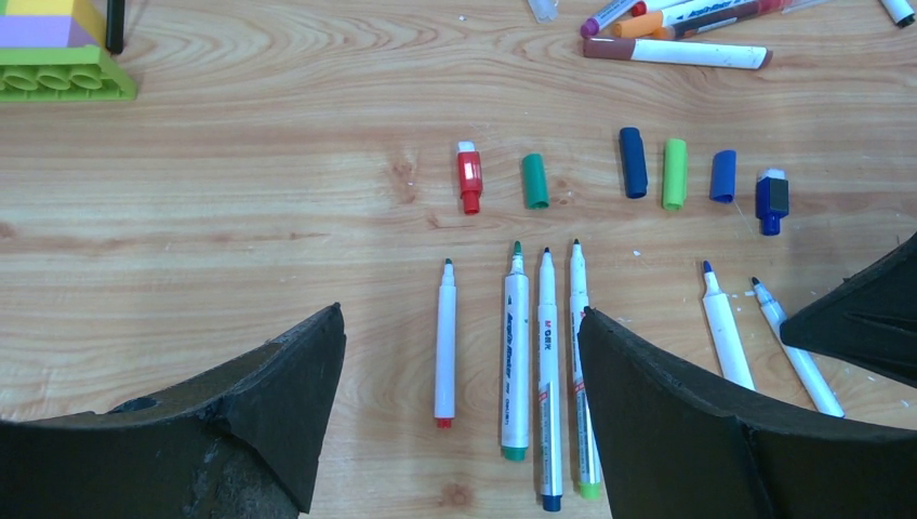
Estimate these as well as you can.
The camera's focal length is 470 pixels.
Is the TCP nearer the dark blue cap at (632, 143) or the green cap at (533, 164)?
the green cap
left/right distance from the fingertips to the white pen at (813, 375)
No need to be exact.
19 cm to the right
How deep is the white pen at (813, 375) relative to the fingertips, in the gripper's pointing direction? No need to be exact.
around 3 cm
